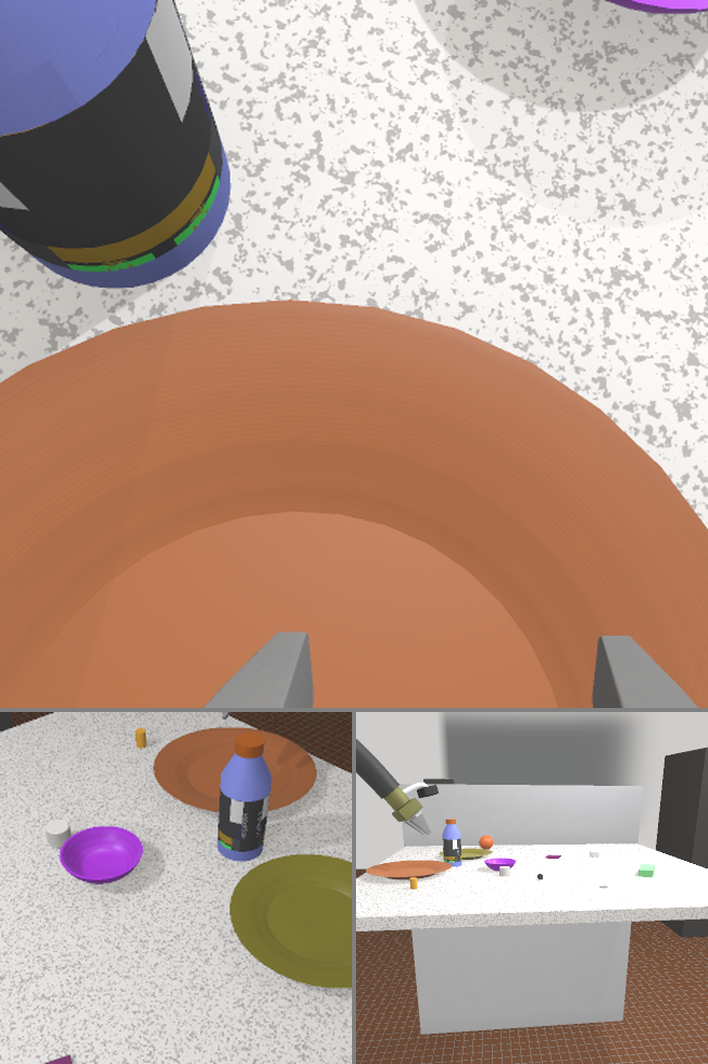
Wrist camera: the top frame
How much higher or lower than the tool line is the bottle, as seen by the wrist camera?
4.9 centimetres up
Still short of the bottle after the jaws advance 10 centimetres straight ahead?
no
Which way, and how far, should the hand shift sideways to be centered on the bottle?
6.2 centimetres to the left
